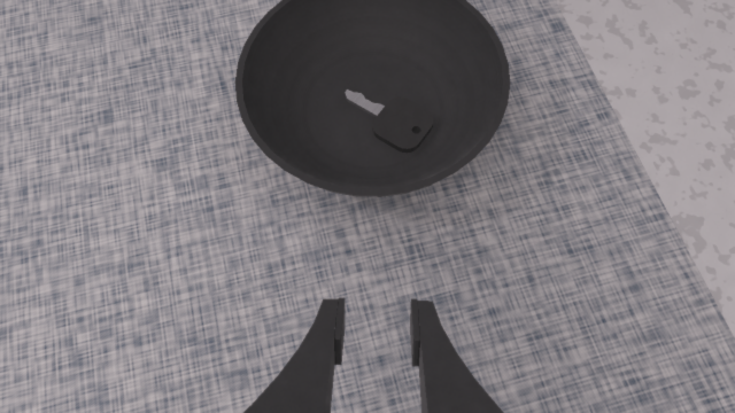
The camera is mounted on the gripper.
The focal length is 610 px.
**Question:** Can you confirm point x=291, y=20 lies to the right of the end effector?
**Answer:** No

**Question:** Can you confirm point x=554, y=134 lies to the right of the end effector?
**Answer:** Yes

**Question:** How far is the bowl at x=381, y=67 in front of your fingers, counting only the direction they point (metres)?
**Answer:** About 0.173 metres.

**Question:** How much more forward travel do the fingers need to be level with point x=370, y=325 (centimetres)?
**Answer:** 7.6 centimetres forward.

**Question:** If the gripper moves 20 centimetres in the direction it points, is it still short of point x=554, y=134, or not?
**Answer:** No

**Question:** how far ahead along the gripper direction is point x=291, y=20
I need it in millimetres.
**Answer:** Around 171 millimetres forward.

